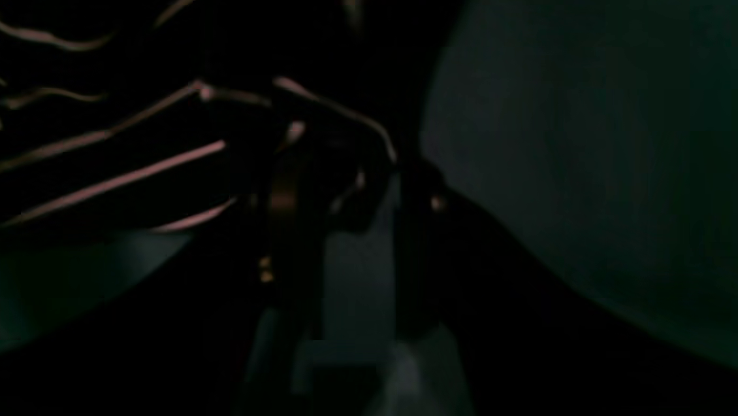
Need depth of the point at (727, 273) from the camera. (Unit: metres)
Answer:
0.123 m
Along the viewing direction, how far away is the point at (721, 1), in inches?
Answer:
4.5 in
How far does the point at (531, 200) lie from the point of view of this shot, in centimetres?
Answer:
13.2 cm
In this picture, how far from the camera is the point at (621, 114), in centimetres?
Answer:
12.3 cm
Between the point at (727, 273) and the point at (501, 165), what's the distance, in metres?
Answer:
0.082 m
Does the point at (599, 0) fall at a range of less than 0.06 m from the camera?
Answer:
no
